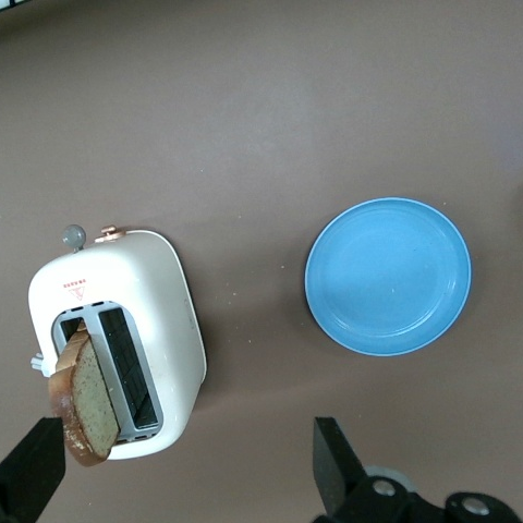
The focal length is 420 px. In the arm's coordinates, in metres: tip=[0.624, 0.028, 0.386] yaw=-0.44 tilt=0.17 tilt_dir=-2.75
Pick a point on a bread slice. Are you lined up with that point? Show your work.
Bread slice: pixel (88, 398)
Where the gripper would land: (243, 250)
Offset right in the picture ≈ -0.130 m
Offset up in the picture ≈ -0.101 m
Picture right, in the arm's axes = (cos(yaw), sin(yaw)) = (cos(-0.44), sin(-0.44)) = (0.905, -0.426)
Picture up, in the arm's axes = (-sin(yaw), cos(yaw)) = (0.426, 0.905)
Move = offset right × picture right + offset up × picture up = -0.130 × (0.905, -0.426) + (-0.101) × (0.426, 0.905) = (-0.161, -0.036) m
Target = tip + move = (0.624, 0.028) + (-0.161, -0.036) = (0.463, -0.008) m
Length of the move = √((-0.161)² + (-0.036)²) = 0.165 m
Lined up (within 0.02 m)? 0.165 ≥ 0.02, so no
